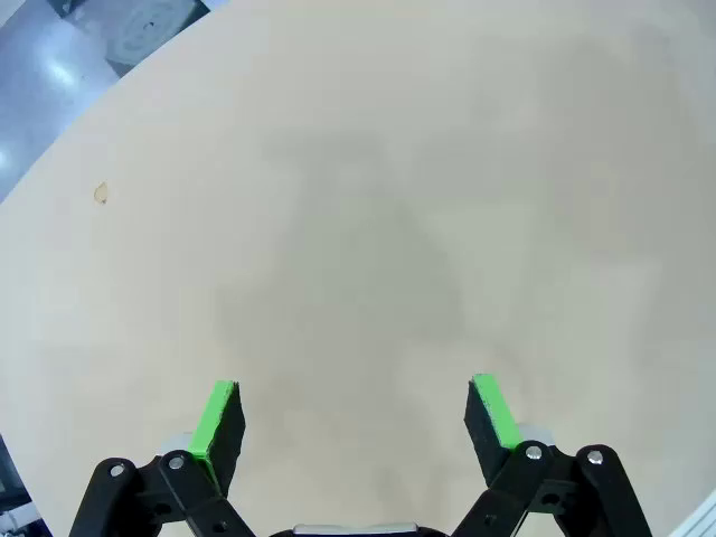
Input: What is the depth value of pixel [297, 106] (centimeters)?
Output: Looks like 27.6 centimeters.
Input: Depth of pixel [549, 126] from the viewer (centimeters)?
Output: It's 25.5 centimeters away.
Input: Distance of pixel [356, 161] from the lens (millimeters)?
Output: Looks like 266 millimeters.
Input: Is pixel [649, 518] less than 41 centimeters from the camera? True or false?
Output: True.
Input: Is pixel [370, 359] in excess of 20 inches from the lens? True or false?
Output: False.
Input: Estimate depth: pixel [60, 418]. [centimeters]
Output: Roughly 26.7 centimeters from the viewpoint.
